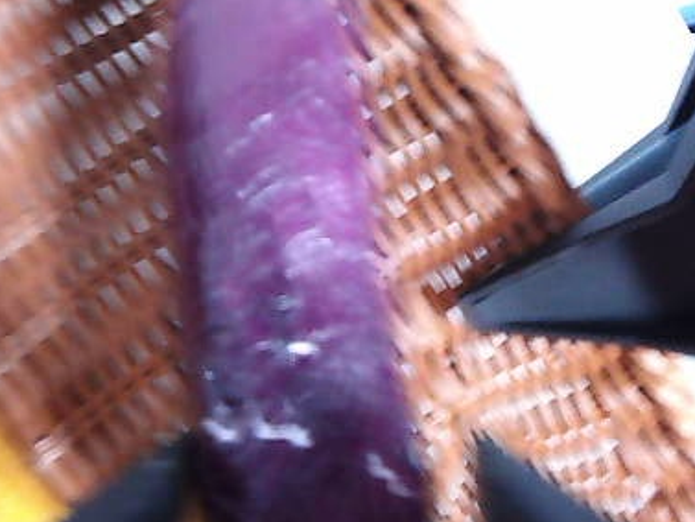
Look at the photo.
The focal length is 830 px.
Pixel [506, 261] has a depth from the camera of 24cm.
The dark purple eggplant near [279, 275] has a depth from the camera of 11cm.
Pixel [185, 436] has a depth from the camera of 12cm.
